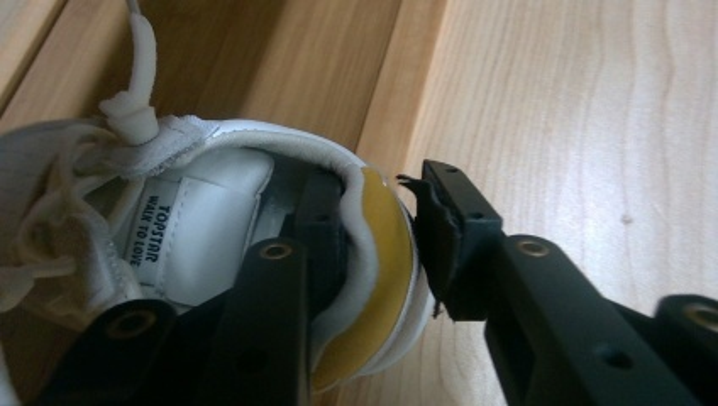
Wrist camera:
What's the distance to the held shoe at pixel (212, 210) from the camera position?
10.7 centimeters.

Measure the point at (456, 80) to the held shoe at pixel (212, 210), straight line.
11.7 centimeters.

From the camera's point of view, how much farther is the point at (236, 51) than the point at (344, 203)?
8.5 centimeters.

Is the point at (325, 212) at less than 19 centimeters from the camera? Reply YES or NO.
YES.

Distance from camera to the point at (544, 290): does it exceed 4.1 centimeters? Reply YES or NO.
YES.

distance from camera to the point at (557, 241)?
14.2 centimeters.

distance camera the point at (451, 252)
8.3 centimeters.

